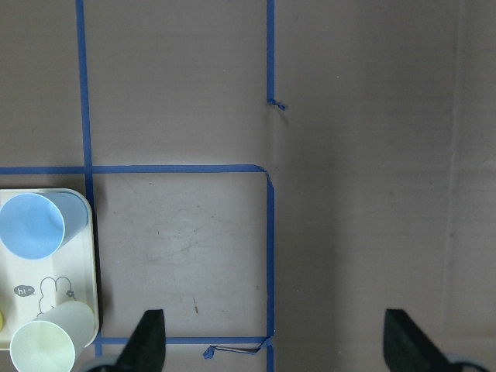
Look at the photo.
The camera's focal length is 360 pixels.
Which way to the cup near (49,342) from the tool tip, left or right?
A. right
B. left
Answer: B
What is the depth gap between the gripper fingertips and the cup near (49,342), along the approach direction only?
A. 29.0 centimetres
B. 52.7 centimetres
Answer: A
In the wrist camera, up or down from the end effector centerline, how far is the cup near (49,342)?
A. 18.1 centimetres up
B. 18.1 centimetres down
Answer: B
